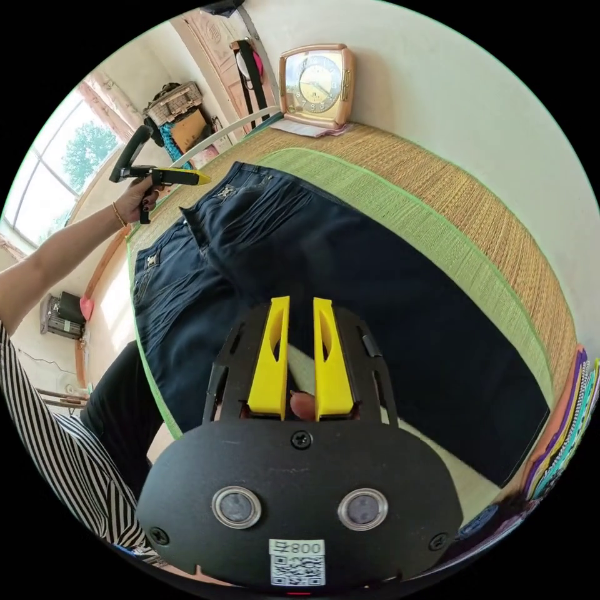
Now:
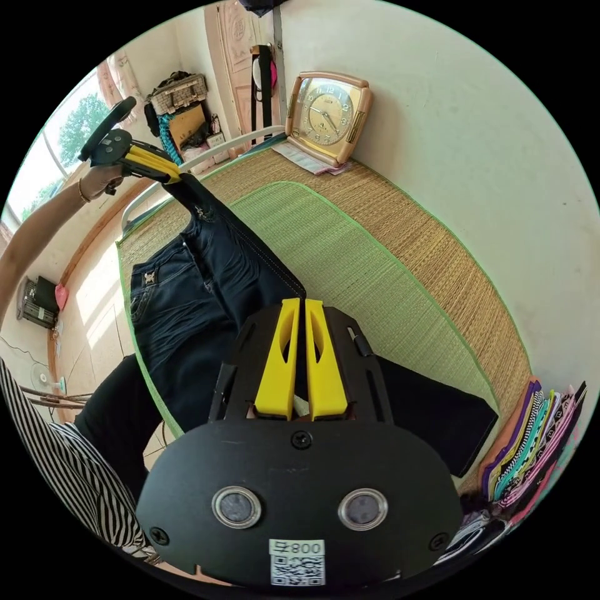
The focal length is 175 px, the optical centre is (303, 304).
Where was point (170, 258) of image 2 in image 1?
[170, 237]
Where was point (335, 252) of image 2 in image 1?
[344, 198]
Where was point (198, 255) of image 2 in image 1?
[196, 226]
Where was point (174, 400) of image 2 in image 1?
[167, 383]
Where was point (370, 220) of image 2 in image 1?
[381, 166]
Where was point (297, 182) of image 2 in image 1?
[297, 147]
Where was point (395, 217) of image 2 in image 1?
[409, 163]
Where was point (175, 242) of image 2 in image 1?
[177, 222]
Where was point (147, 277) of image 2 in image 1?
[150, 260]
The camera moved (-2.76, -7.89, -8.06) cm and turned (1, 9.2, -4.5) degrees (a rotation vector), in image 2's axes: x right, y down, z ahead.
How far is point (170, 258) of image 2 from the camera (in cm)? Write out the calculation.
Same point in image 1: (170, 237)
Lens distortion: too large to triangulate
Estimated depth ≈ 40.9 cm
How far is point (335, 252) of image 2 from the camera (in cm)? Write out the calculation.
Same point in image 1: (344, 198)
Lens distortion: too large to triangulate
Estimated depth ≈ 41.4 cm
